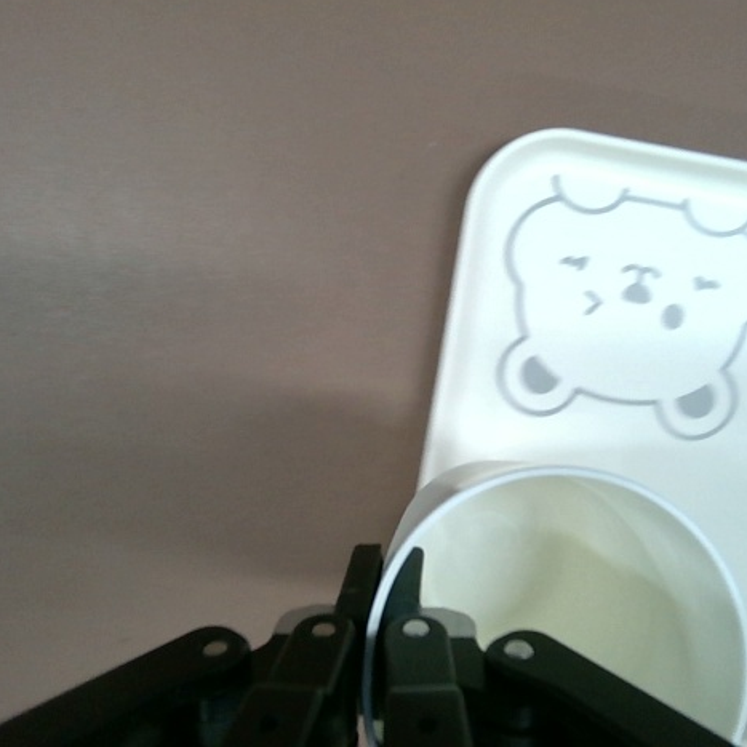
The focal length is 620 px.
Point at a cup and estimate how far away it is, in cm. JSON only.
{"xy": [570, 554], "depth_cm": 19.7}
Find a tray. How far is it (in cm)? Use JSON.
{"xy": [701, 327], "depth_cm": 23.5}
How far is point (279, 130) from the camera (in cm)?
23.0
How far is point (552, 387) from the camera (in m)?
0.236
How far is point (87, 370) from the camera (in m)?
0.237
